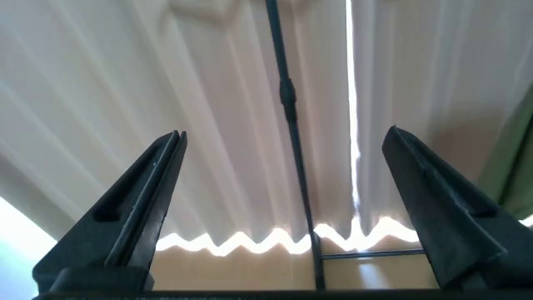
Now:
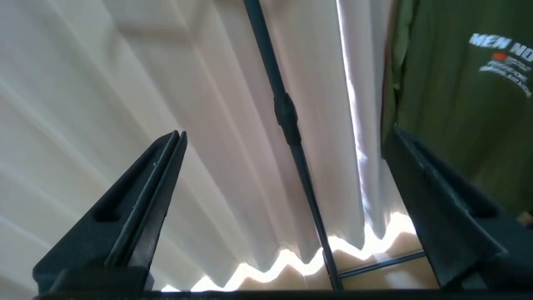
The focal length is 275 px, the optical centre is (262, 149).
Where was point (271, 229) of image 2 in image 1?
[269, 205]
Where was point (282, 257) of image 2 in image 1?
[275, 234]
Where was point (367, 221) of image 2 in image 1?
[356, 215]
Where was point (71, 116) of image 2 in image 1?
[122, 72]
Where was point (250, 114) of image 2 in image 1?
[264, 96]
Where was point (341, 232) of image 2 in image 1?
[331, 222]
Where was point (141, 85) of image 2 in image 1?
[181, 56]
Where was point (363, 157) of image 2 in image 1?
[359, 156]
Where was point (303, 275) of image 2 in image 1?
[291, 253]
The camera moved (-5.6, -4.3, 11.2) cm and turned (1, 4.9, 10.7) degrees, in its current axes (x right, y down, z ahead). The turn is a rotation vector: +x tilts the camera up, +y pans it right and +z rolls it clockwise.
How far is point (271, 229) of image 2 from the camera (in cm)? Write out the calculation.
In image 1: (269, 205)
Lens distortion: small
With the camera's turn undone = (269, 205) rotated by (-1, -4.9, -10.7) degrees = (256, 210)
Disparity in y = 210 - 229 = -19 px
Pixels from centre = 210 - 149 = 61 px
Depth = (focal length · move down - pixels from centre · move ahead) / disparity = (275 · (-4.3) - 61 · 11.2) / (-19) = (-1182.5 - 683.2) / (-19) = -1865.7 / (-19) = 98.2 cm
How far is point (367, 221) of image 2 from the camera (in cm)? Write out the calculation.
In image 1: (356, 215)
Lens distortion: small
With the camera's turn undone = (356, 215) rotated by (-1, -4.9, -10.7) degrees = (342, 202)
Disparity in x = 342 - 367 = -25 px
Pixels from centre = 342 - 262 = 80 px
Depth = (focal length · move right - pixels from centre · move ahead) / disparity = (275 · (-5.6) - 80 · 11.2) / (-25) = (-1540 - 896) / (-25) = -2436 / (-25) = 97.4 cm
